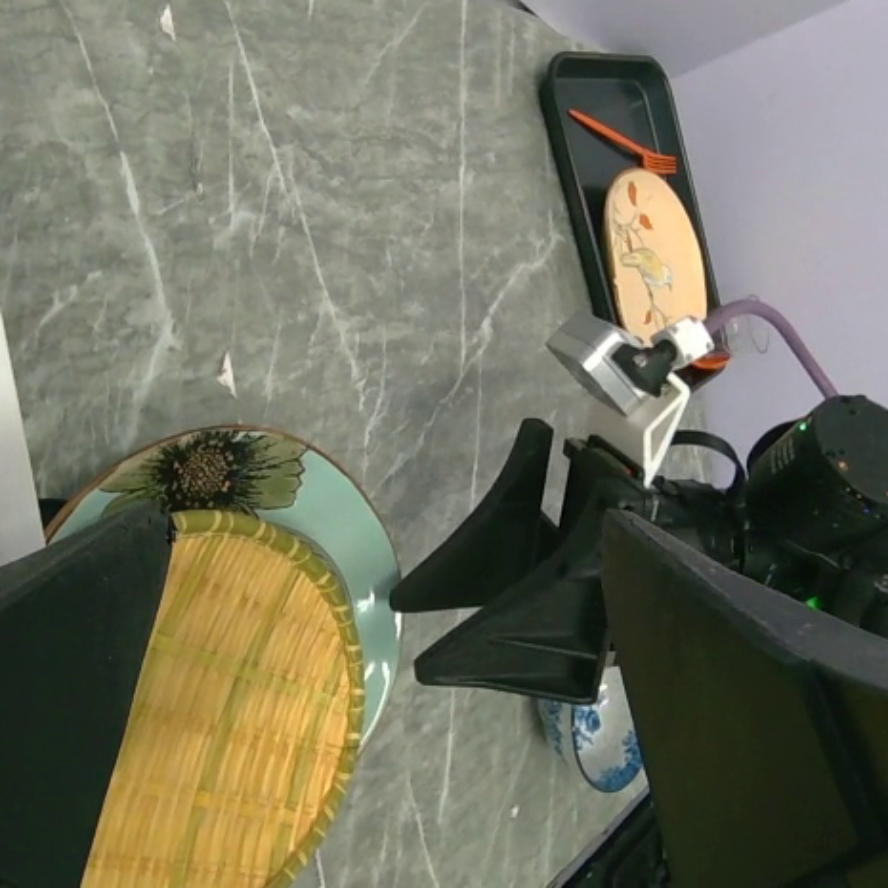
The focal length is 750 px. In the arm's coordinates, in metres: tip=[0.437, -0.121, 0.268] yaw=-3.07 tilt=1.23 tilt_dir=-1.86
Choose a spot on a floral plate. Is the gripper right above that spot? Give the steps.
Floral plate: at (235, 468)
Going straight down, the gripper lands at: (1, 553)
Error right in the image ≈ 0.080 m
Error up in the image ≈ 0.040 m
Image right, in the arm's axes = (cos(yaw), sin(yaw)) = (cos(-3.07), sin(-3.07)) = (-0.997, -0.072)
Image up, in the arm's axes = (-sin(yaw), cos(yaw)) = (0.072, -0.997)
Move = error right × image right + error up × image up = 0.080 × (-0.997, -0.072) + 0.040 × (0.072, -0.997) = (-0.077, -0.046) m
New position = tip + move = (0.437, -0.121) + (-0.077, -0.046) = (0.360, -0.167) m
Length of the move = √((-0.077)² + (-0.046)²) = 0.090 m
Lined up (within 0.02 m)? 0.090 ≥ 0.02, so no
